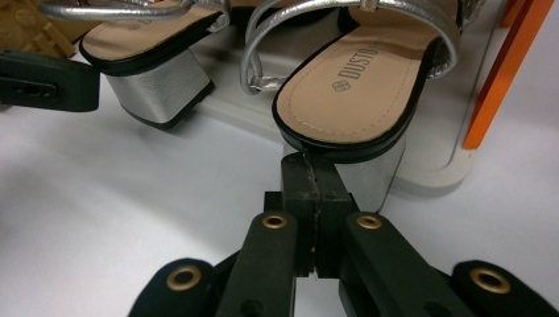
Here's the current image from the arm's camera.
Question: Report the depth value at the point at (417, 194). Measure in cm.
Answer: Its depth is about 14.9cm.

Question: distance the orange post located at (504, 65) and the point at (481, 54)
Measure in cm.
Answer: About 6.7cm.

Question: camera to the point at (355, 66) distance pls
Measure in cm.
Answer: Somewhere near 10.4cm.

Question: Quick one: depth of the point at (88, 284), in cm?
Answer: Roughly 15.5cm from the viewpoint.

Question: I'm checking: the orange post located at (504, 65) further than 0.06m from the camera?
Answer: Yes

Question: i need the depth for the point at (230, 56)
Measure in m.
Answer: I'd say 0.227m.

